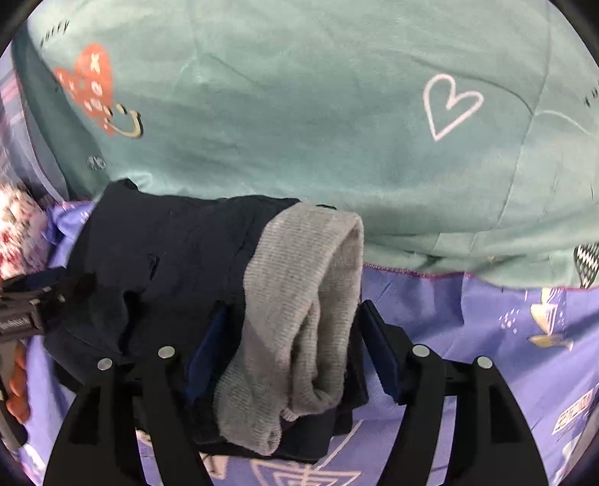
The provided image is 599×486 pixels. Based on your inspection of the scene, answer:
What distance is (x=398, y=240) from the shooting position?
0.21 m

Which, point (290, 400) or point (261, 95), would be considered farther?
point (261, 95)

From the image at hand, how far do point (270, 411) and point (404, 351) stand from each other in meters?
0.05

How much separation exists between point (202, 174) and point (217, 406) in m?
0.23

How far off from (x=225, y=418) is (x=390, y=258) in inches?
7.23

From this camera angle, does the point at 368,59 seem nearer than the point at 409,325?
Yes

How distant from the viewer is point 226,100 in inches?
6.11

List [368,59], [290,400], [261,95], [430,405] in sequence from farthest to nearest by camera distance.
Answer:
[261,95]
[368,59]
[290,400]
[430,405]

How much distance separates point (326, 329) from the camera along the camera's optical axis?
89 millimetres

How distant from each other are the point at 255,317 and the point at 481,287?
214 millimetres

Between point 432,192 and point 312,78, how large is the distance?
127 millimetres

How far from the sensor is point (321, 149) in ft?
0.58

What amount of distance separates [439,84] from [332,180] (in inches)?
4.61

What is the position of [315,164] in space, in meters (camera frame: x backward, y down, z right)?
(-0.189, -0.065, 0.013)

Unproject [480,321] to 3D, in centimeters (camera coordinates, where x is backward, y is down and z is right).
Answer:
(-16.6, 7.3, 17.1)

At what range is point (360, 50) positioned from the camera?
102 millimetres

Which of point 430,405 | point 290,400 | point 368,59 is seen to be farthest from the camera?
point 368,59

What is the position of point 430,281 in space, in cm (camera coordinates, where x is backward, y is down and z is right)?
(-19.1, 3.5, 12.0)

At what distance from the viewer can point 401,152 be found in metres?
0.15

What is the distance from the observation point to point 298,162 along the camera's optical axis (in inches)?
7.60

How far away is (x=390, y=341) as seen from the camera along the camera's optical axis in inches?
3.08

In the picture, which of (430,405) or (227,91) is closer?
(430,405)

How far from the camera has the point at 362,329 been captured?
10.0 cm
